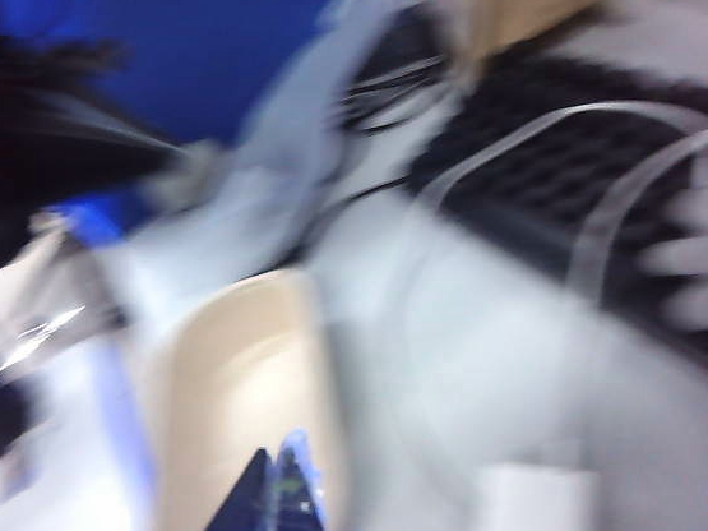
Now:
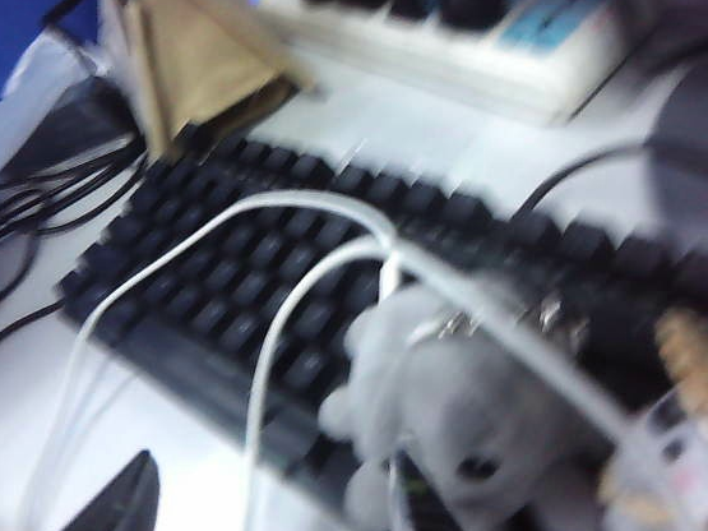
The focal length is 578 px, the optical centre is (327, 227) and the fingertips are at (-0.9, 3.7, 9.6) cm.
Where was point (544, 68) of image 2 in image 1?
out of view
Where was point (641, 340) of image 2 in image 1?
out of view
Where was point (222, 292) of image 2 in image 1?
[548, 176]
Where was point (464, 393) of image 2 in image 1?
out of view
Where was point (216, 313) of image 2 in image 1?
[544, 190]
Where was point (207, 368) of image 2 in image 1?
[533, 230]
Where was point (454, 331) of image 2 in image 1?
out of view
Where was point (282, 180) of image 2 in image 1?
[604, 90]
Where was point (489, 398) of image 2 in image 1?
out of view
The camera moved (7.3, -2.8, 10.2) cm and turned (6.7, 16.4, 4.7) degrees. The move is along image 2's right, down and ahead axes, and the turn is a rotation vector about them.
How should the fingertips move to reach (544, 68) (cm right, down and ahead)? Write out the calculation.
Same point in image 1: out of view, so can't triangulate
Estimated depth ≈ 29.3 cm
Right of the camera = (x - centre x) × depth / focal length = (544 - 327) × 29.3 / 578 = 11.0 cm
Down from the camera = (y - centre y) × depth / focal length = (68 - 227) × 29.3 / 578 = -8.1 cm
From the fingertips = (right, down, depth) - fingertips = (11.0, -8.1, 29.3) - (-0.9, 3.7, 9.6) = (11.9, -11.8, 19.7) cm
Between the fingers? no
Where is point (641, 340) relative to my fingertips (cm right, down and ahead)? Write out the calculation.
Same point in image 1: out of view, so can't triangulate
Estimated depth ≈ 17.9 cm
Right of the camera ≈ 9.6 cm
Down from the camera ≈ 3.4 cm
From the fingertips = (right, down, depth) - fingertips = (9.6, 3.4, 17.9) - (-0.9, 3.7, 9.6) = (10.5, -0.3, 8.3) cm
Between the fingers? no
